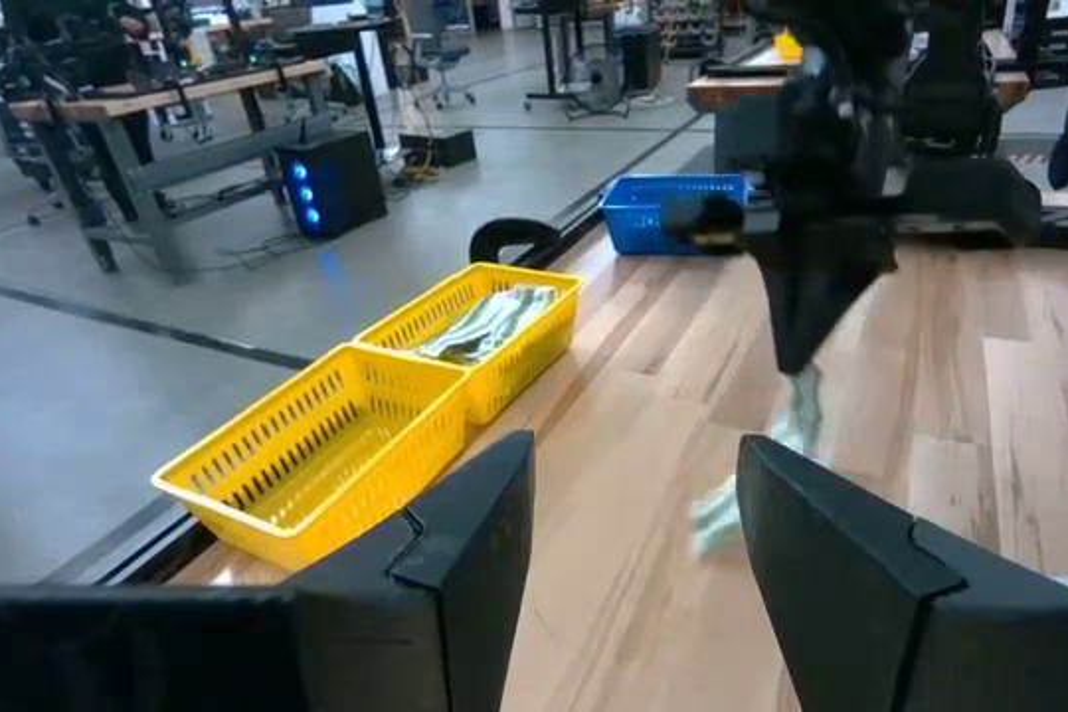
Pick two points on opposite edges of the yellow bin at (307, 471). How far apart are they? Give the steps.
Real size ≈ 16.2 cm
Opposite edges: (216, 533), (455, 367)
Apparent size = √((455 − 216)² + (533 − 367)²) = 291 px
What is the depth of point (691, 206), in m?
0.384
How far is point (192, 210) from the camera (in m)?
3.217
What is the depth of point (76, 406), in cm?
219.4
